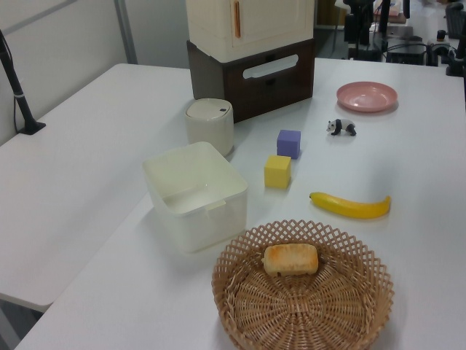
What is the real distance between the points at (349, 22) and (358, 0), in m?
0.052
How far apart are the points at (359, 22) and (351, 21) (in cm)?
4.1
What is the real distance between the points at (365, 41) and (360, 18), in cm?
11.2
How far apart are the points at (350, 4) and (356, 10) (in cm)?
1.9
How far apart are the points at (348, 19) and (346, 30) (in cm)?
2.3
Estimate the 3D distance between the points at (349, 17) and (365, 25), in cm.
12.4
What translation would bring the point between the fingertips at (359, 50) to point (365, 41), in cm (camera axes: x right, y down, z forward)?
2.2, -2.9, 2.6
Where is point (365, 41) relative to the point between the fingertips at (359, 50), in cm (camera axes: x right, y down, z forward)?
2.3, -3.0, 2.4
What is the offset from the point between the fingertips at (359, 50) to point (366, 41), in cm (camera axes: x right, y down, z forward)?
2.5, -3.0, 2.3
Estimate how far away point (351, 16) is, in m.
0.972
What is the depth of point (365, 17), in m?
1.002
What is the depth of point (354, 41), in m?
0.991
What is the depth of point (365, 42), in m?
1.099
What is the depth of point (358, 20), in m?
0.998
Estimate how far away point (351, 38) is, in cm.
99.4
